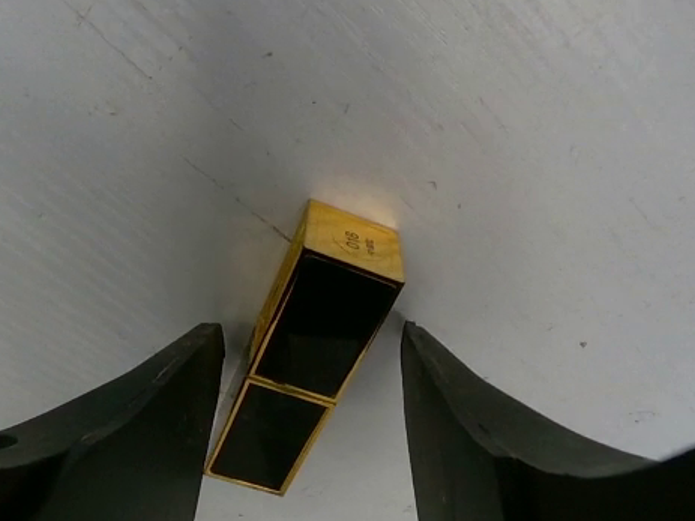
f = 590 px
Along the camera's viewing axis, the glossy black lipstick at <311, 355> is 5.1 in out.
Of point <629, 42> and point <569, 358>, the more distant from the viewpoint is point <569, 358>.
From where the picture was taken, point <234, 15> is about 4.5 in away.
